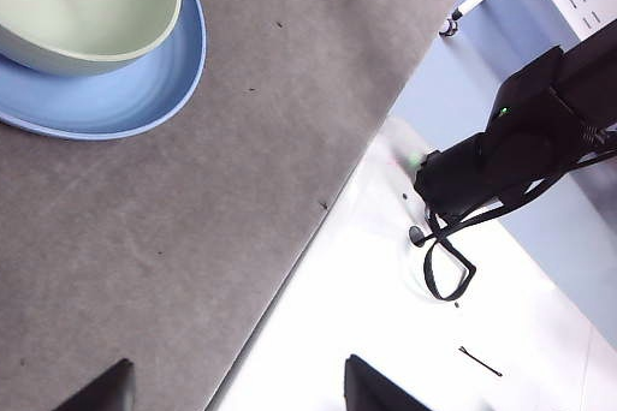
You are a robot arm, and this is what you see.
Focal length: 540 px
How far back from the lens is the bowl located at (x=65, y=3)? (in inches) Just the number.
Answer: 14
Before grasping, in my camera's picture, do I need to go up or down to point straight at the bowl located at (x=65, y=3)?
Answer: up
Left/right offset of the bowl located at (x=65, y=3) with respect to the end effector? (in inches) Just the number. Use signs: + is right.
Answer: -4
